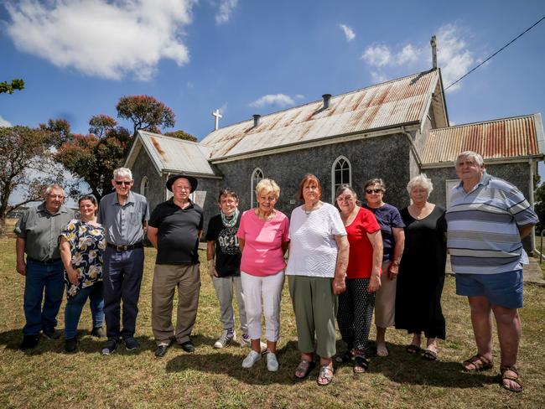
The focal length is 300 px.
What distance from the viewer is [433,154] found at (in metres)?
12.5

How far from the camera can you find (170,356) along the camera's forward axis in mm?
3764

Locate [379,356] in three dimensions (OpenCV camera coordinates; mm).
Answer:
(1327, 1889, 3723)

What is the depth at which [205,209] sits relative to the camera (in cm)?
1521

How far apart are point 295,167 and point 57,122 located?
26971mm

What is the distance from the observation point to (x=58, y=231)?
4.24 metres

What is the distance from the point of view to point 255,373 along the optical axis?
11.0ft

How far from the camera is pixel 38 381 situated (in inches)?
126

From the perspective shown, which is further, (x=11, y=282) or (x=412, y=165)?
(x=412, y=165)

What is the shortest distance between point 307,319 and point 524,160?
1160 cm

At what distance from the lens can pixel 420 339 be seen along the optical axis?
391 centimetres

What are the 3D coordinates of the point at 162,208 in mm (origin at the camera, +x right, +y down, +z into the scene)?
(-1459, 50, 3969)

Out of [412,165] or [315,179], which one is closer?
[315,179]

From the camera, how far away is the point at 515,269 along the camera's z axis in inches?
121

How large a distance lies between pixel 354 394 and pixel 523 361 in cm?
225

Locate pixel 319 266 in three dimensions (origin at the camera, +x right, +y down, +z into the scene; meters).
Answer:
(0.48, 0.65, 3.12)

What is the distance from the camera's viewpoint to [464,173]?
3.33 meters

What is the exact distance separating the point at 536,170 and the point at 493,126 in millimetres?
2674

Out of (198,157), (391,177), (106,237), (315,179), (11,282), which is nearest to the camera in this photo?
(315,179)

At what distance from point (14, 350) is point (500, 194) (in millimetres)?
6116

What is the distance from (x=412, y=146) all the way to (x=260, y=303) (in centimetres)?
916

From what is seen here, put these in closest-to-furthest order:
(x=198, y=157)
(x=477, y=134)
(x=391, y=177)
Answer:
1. (x=391, y=177)
2. (x=477, y=134)
3. (x=198, y=157)

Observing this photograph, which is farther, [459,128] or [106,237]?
[459,128]
